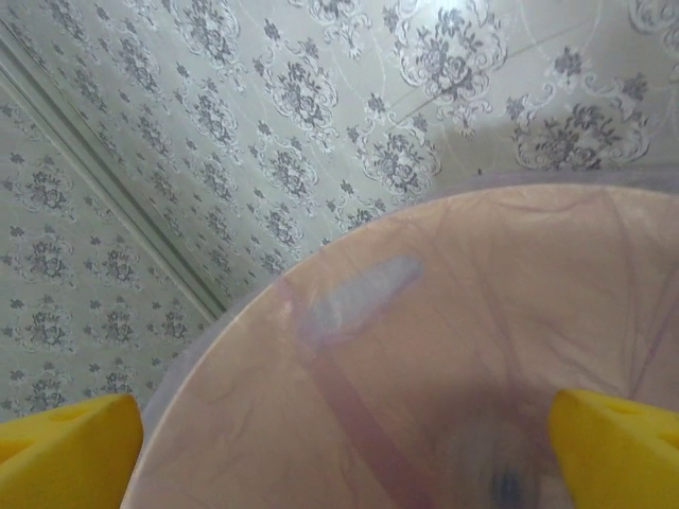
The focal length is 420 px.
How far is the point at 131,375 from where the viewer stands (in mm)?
602

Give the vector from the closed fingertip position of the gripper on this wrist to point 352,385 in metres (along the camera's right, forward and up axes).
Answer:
(0.007, 0.177, -0.050)

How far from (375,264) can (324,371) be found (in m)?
0.074

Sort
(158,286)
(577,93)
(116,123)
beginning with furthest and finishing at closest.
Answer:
(158,286) → (116,123) → (577,93)

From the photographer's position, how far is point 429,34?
8.99 inches

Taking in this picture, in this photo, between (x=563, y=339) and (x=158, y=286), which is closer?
(x=563, y=339)

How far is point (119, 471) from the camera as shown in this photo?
86 millimetres

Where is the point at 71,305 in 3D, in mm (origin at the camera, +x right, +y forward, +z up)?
(-353, 538, -67)

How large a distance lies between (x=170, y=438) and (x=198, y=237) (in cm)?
42.0

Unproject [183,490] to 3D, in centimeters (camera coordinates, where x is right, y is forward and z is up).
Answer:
(-7.0, 18.3, -10.5)

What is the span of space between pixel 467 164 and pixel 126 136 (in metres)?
0.401

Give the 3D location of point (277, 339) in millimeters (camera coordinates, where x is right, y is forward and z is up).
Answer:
(-36, 237, -48)

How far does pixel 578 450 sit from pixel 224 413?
0.172m

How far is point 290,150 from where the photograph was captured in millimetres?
353

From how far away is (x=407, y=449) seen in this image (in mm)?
313

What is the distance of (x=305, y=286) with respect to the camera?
0.242m

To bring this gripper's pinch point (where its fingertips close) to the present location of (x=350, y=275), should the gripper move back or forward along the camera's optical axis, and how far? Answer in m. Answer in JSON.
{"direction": "forward", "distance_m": 0.154}

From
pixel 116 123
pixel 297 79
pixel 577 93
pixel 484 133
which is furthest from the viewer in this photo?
pixel 116 123

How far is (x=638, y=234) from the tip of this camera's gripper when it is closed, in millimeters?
162

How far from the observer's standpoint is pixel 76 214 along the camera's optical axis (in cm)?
53.6

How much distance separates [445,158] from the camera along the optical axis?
0.280 m

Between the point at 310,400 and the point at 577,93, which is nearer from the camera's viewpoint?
the point at 577,93

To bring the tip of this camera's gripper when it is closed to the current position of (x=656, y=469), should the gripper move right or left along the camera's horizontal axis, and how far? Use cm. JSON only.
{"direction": "right", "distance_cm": 4.7}

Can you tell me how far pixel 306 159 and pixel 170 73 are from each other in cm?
14.6

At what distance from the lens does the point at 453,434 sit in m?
0.322

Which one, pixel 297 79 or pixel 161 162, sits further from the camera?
pixel 161 162

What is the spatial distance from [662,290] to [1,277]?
24.33 inches
